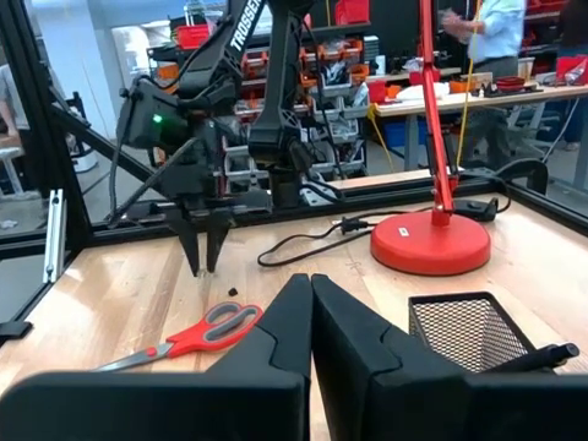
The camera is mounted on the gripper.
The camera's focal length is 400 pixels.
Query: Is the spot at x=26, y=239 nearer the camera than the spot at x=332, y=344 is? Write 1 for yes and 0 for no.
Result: 0
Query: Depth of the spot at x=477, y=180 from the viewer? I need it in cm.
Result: 70cm.
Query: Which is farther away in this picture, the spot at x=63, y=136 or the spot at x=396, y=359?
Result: The spot at x=63, y=136.
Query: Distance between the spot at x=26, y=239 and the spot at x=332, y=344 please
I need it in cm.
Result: 73cm.
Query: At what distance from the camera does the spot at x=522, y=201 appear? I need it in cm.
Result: 65cm.
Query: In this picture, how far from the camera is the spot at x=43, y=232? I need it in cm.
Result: 66cm.
